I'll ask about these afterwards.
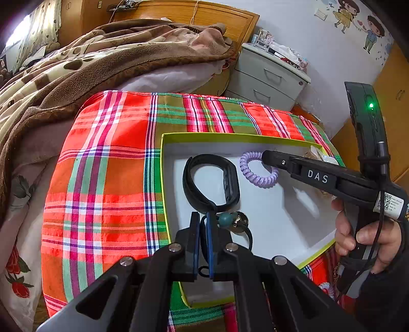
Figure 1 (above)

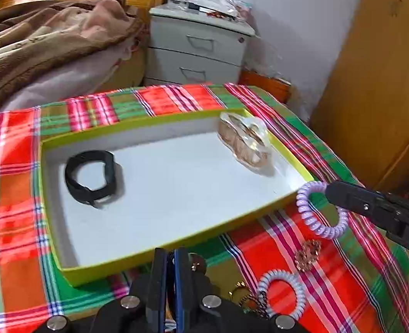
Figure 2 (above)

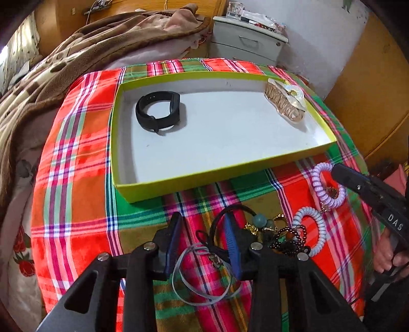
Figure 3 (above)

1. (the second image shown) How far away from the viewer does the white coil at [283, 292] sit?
19.1 cm
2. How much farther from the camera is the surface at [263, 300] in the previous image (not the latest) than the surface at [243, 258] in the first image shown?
10.8 cm
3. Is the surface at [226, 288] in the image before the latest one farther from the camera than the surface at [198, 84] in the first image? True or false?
false
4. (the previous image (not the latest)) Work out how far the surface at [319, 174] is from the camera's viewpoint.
33.2 cm
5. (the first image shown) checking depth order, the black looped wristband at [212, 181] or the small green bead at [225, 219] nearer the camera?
the small green bead
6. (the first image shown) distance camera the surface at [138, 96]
21.2 cm
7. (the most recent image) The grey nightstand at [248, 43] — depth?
58.5 cm
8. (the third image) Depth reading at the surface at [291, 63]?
78.8 cm
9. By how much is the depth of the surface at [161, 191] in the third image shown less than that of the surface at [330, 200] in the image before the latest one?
5.6 cm
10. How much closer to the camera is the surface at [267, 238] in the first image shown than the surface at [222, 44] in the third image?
48.6 cm
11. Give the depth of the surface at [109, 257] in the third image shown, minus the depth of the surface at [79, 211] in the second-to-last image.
-12.9 cm
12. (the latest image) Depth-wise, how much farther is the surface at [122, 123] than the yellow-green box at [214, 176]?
2.6 cm
